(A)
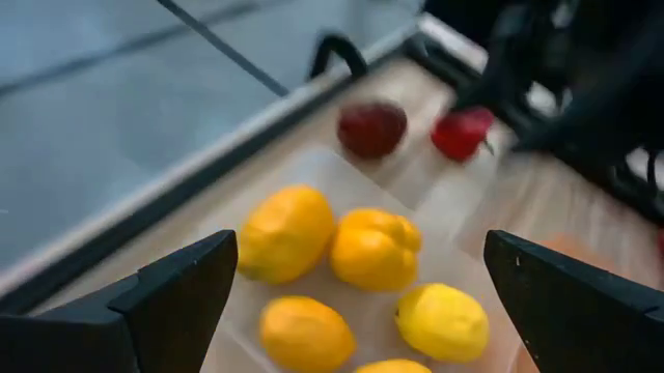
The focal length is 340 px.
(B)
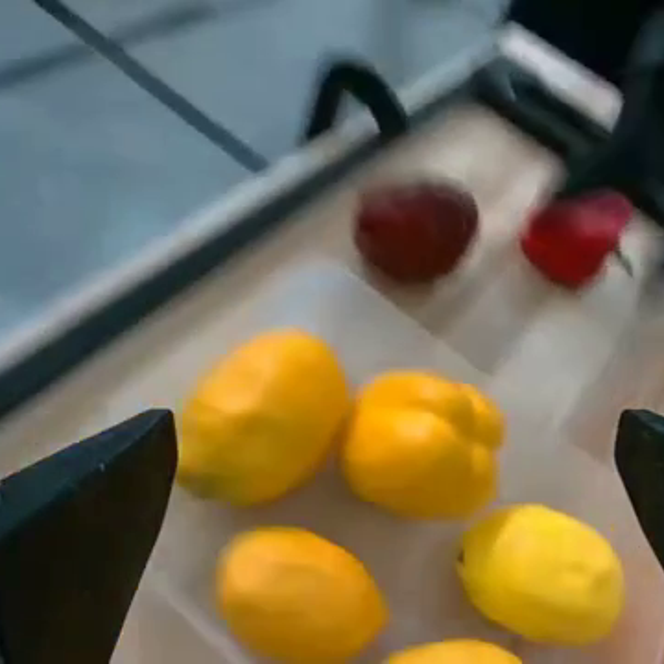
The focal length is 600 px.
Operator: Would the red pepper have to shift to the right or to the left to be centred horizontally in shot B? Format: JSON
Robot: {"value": "left"}
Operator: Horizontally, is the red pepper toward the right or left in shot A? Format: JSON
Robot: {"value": "right"}
